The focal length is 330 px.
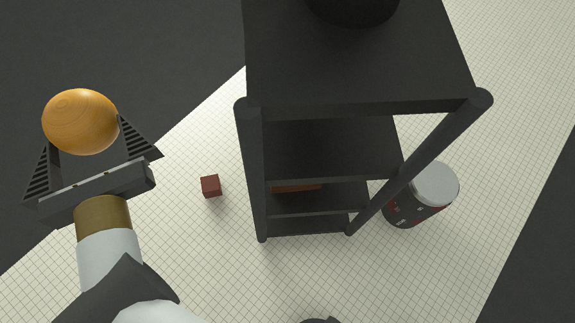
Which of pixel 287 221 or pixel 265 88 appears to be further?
pixel 287 221

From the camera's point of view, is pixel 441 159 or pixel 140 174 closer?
pixel 140 174

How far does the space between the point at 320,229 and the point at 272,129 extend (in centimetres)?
27.9

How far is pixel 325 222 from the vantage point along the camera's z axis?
57.8cm

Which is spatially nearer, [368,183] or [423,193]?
[423,193]

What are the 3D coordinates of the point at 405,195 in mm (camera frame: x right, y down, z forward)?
(181, 52, 500)

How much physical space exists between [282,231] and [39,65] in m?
1.503

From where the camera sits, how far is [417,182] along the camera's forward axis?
1.569 feet

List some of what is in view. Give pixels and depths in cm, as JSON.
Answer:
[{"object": "jar", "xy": [423, 196], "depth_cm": 47.0}, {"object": "cube", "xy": [211, 186], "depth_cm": 58.1}]

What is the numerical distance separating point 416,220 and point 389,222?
6.5 cm

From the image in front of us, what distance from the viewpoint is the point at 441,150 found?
274 mm

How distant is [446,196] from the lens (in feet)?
1.547

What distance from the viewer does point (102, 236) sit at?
304 millimetres

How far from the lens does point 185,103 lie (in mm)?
1397

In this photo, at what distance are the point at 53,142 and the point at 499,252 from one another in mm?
708

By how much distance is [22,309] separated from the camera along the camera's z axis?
0.514 m

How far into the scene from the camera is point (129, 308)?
0.268m

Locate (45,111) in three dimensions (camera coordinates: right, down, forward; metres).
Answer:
(-0.270, -0.056, 0.364)
